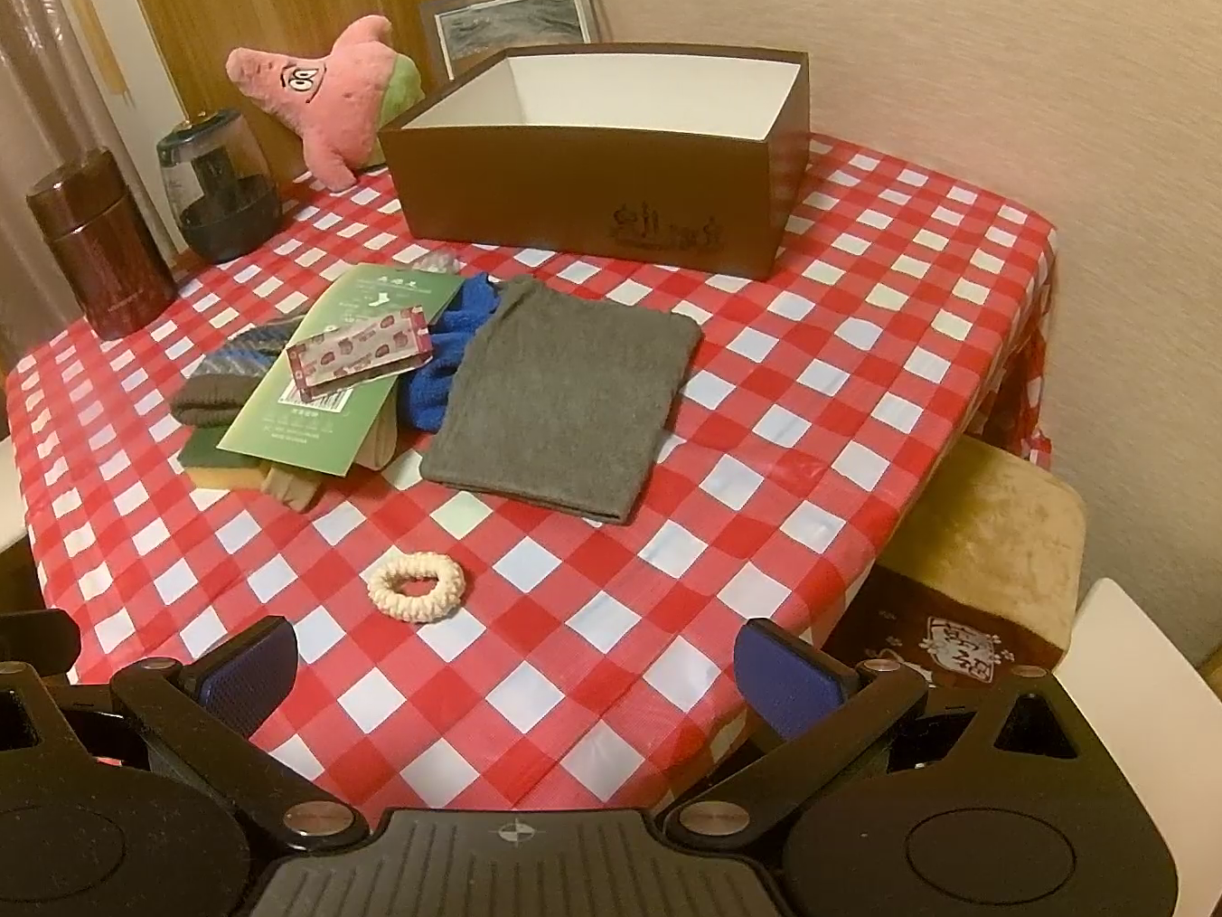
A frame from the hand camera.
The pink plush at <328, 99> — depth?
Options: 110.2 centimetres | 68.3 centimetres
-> 68.3 centimetres
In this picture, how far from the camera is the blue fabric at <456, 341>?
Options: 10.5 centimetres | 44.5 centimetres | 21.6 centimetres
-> 44.5 centimetres
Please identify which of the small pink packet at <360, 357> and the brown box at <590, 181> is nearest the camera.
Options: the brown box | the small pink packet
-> the small pink packet
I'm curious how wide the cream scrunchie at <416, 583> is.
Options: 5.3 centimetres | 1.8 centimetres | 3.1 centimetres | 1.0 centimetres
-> 5.3 centimetres
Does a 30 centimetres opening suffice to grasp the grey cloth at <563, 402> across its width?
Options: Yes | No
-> Yes
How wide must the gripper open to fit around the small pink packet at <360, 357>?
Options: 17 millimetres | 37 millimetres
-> 37 millimetres
